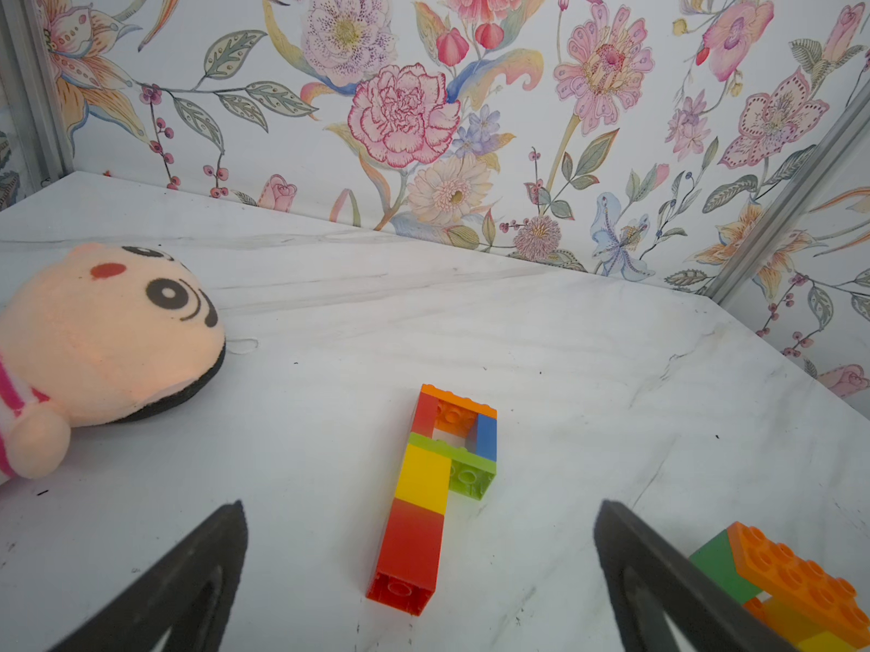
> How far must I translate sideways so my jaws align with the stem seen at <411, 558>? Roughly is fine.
6 millimeters left
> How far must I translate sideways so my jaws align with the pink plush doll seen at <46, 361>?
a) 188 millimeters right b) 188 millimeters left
b) 188 millimeters left
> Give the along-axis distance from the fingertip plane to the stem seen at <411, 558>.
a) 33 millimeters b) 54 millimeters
b) 54 millimeters
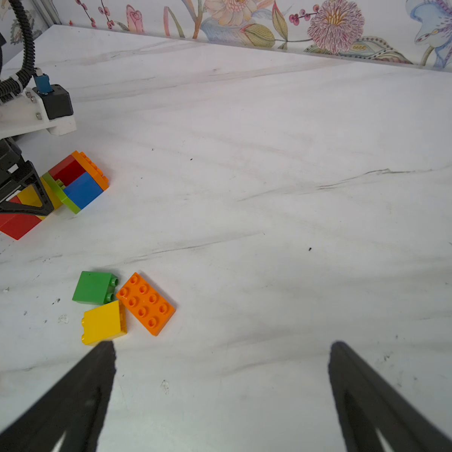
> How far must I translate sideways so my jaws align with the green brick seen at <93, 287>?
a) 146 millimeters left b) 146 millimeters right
a) 146 millimeters left
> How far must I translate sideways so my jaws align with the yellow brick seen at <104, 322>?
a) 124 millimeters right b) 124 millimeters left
b) 124 millimeters left
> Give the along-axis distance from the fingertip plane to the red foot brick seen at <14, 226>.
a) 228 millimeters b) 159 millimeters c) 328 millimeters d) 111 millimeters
a) 228 millimeters
